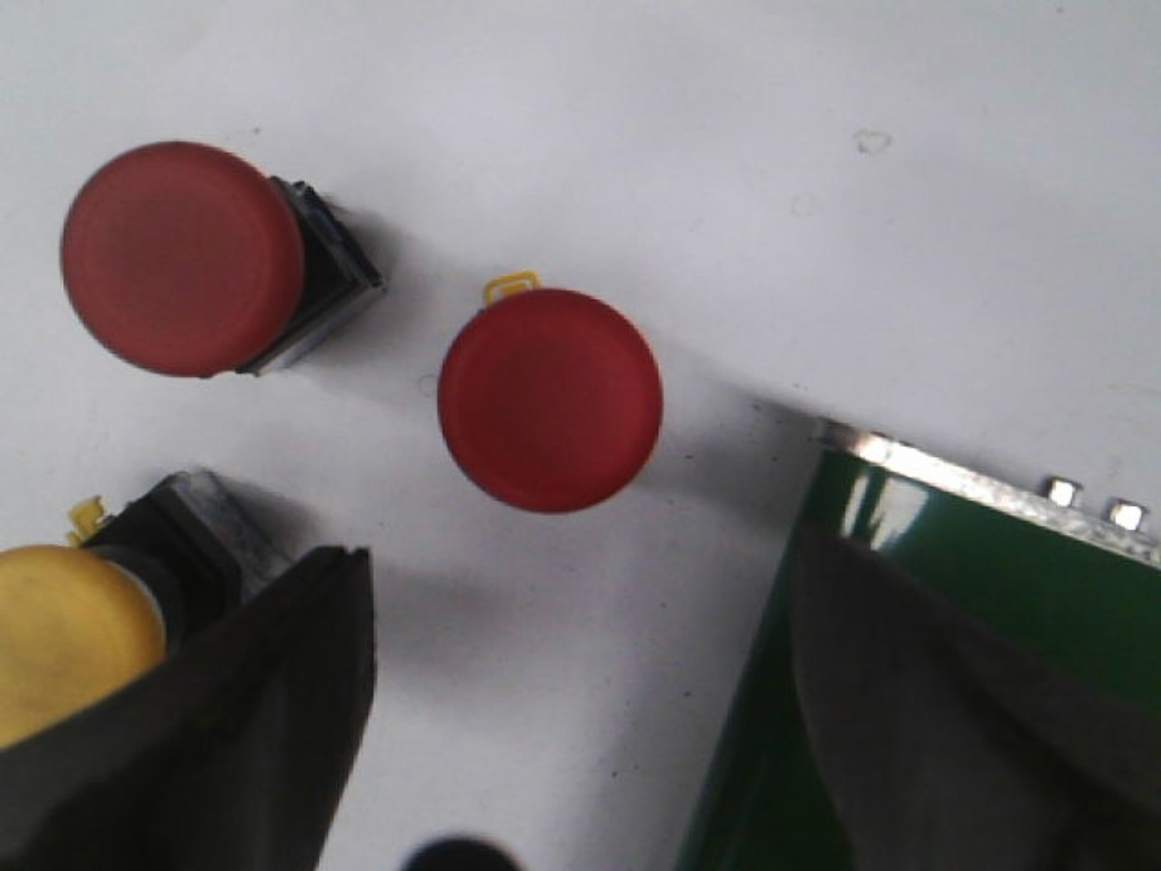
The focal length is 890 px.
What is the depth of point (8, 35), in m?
0.215
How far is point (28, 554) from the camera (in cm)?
14.8
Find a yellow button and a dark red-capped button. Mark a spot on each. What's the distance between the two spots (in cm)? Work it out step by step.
Yellow button: pixel (82, 630), depth ≈ 14.8 cm
Dark red-capped button: pixel (184, 244), depth ≈ 14.6 cm
Offset in the image plane ≈ 6.6 cm
Depth offset = 14.8 - 14.6 = 0.2 cm
Distance = √(offset in the image plane² + depth offset²) = √(6.6² + 0.2²) = 6.6 cm
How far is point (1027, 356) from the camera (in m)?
0.232
